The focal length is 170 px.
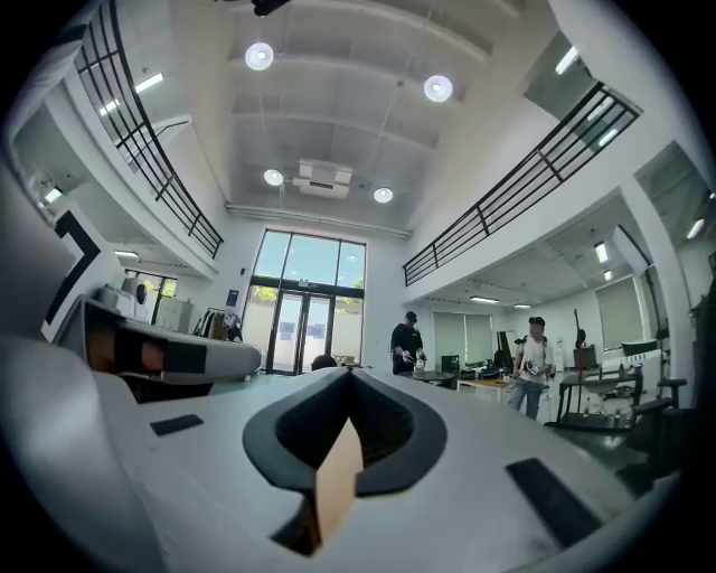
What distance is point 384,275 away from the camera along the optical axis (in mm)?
4564

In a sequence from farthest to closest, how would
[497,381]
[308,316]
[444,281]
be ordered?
[308,316], [444,281], [497,381]

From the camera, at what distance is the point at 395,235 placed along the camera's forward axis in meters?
4.82

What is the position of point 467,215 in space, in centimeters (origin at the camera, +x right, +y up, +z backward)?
(196.1, 122.1, -255.7)

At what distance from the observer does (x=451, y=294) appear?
13.002ft

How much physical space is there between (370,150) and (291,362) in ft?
17.53

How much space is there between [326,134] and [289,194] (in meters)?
2.02

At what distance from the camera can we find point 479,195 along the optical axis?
232.1 centimetres

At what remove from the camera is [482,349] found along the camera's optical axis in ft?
15.32

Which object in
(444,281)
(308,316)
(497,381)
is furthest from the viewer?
(308,316)

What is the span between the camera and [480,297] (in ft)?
11.17

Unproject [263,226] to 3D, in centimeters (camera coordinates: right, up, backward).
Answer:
(-262.7, 164.0, -431.0)

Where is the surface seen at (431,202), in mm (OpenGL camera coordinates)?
(1838, 2020, -3703)

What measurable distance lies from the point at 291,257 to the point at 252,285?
1266 millimetres

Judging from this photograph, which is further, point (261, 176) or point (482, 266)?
point (261, 176)

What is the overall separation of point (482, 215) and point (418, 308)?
9.406 feet

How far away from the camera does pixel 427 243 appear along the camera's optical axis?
3836 mm

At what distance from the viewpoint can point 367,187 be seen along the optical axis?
435.4 cm

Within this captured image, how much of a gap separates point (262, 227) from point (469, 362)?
7424mm

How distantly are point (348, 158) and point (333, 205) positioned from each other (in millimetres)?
1475

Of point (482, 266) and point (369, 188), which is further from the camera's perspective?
point (369, 188)

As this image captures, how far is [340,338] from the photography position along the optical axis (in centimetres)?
407.1

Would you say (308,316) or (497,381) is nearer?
(497,381)
